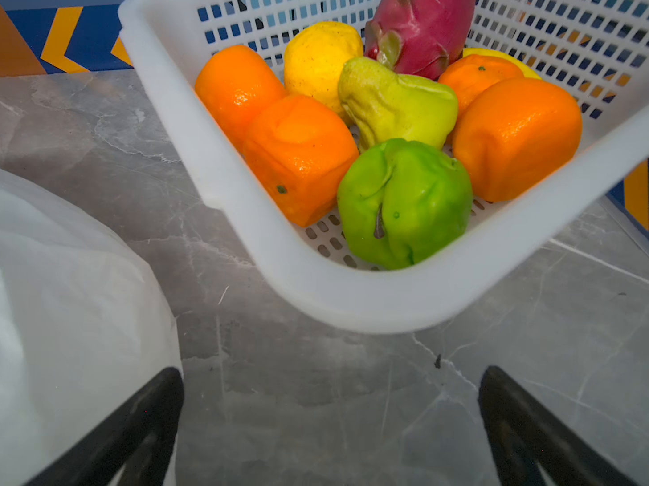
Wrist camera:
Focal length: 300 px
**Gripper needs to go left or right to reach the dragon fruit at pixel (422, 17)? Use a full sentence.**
For alignment with the dragon fruit at pixel (422, 17), the direction of travel is right.

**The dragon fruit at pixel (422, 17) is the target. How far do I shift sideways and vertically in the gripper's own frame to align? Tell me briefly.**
Shift 7.4 centimeters to the right and 10.8 centimeters up.

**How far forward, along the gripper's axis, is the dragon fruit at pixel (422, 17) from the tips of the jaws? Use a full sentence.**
Ignoring sideways offset, the dragon fruit at pixel (422, 17) is ahead of the fingertips along the approach axis by 20.6 centimeters.

